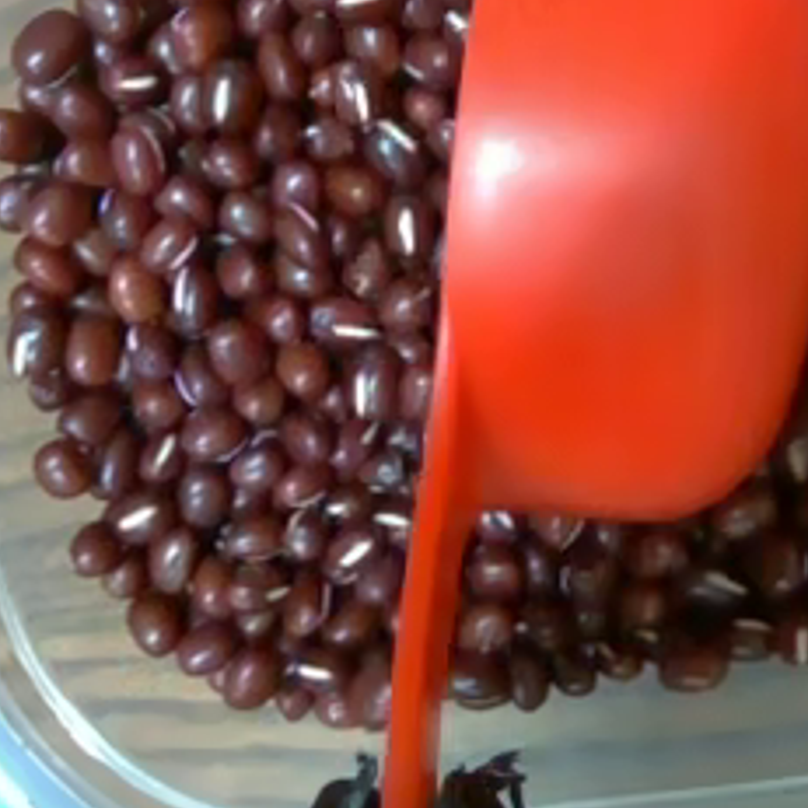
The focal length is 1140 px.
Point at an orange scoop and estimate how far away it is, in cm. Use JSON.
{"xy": [652, 47], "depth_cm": 8.6}
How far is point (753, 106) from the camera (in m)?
0.086
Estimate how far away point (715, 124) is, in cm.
8.6
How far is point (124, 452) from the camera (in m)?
0.133
